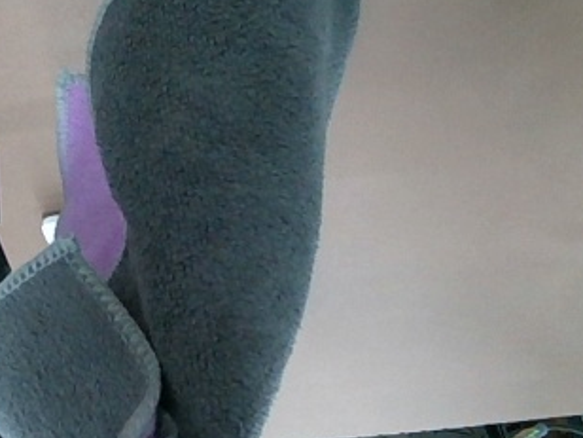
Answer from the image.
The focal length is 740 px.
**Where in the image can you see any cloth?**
(214,230)

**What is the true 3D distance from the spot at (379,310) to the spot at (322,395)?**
Around 10.9 in.

